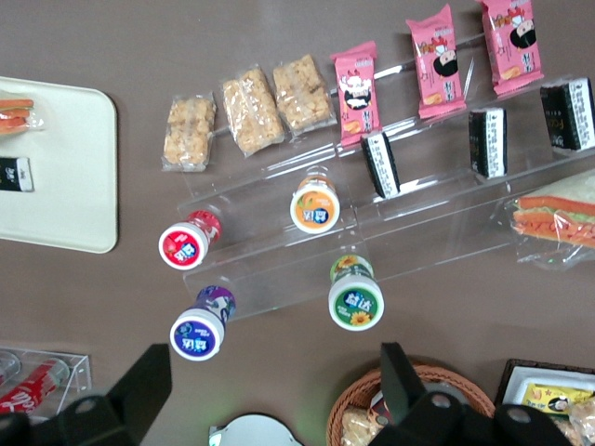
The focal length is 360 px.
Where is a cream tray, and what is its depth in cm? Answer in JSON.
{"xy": [70, 177], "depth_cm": 58.7}
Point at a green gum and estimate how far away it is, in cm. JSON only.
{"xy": [357, 302], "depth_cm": 35.5}
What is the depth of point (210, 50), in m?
0.52
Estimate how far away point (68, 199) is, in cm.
59.6
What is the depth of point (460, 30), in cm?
48.7
